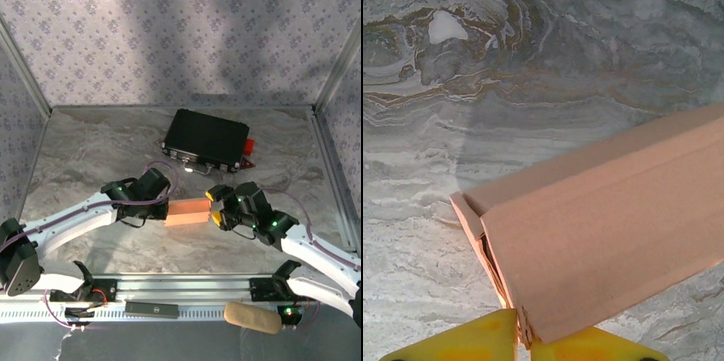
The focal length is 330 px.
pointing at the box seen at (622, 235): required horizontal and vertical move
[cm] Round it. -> right 3 cm, up 2 cm
